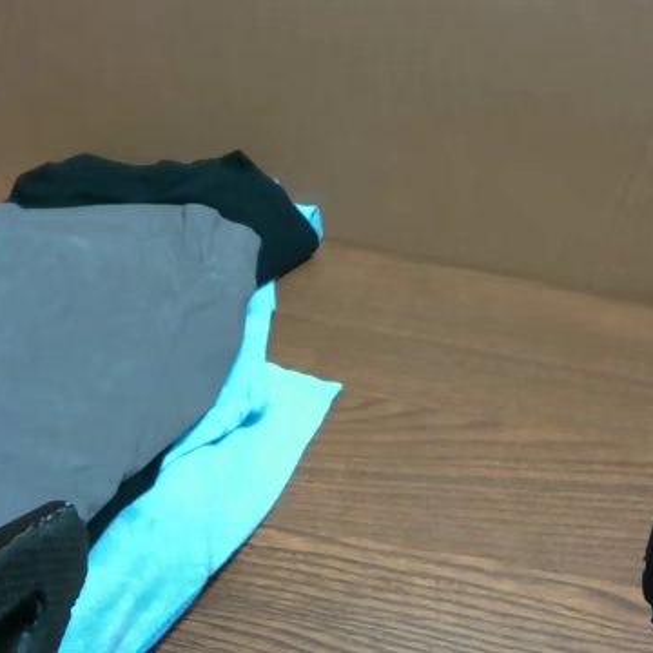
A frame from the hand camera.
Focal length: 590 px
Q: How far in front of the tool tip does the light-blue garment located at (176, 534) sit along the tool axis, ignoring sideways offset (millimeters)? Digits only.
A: 120
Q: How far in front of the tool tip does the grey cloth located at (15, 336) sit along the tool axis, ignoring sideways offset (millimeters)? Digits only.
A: 219
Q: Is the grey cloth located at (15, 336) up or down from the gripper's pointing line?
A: down
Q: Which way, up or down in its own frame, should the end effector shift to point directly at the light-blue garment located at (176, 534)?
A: down
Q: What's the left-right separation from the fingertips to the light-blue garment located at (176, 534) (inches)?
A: left 3.3
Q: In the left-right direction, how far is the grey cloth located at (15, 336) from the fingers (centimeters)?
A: left 19.7
